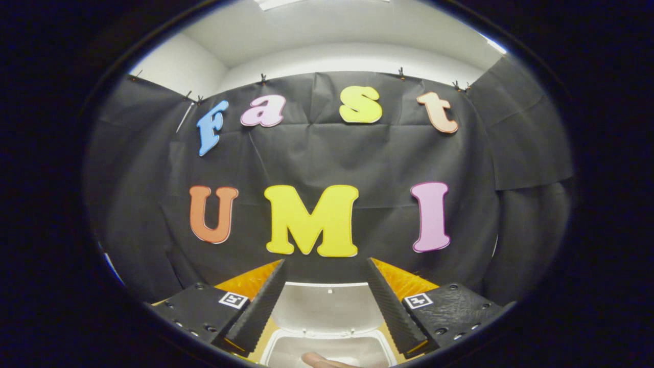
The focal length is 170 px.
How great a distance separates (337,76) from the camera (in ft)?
2.215

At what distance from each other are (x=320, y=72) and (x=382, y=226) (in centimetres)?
93.3

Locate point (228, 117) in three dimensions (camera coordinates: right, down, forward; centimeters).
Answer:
(-55.0, -44.8, 68.2)

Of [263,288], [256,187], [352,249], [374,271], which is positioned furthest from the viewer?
[256,187]

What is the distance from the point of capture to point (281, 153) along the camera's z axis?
629 millimetres

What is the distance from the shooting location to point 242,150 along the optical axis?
64.5 centimetres

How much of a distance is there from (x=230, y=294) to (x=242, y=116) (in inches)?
34.64

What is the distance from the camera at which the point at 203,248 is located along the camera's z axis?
1.854ft

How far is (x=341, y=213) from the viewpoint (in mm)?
581

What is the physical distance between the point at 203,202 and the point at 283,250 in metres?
0.470

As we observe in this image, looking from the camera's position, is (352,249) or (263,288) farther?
(352,249)

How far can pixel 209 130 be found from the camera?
0.674 meters

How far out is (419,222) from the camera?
0.528 metres

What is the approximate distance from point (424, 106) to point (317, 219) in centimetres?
77.1

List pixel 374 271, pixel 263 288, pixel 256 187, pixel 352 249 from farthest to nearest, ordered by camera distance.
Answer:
pixel 256 187, pixel 352 249, pixel 374 271, pixel 263 288

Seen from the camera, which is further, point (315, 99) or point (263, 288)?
point (315, 99)

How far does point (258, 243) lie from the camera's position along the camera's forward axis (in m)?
0.587

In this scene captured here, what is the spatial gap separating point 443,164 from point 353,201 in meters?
0.421

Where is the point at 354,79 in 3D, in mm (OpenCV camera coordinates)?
(136, -656, 663)

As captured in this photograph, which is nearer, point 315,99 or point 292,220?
point 292,220

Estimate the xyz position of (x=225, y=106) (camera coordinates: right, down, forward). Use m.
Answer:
(-0.610, -0.558, 0.691)

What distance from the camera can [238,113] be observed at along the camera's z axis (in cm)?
68.3

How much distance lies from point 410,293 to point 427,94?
93.0cm
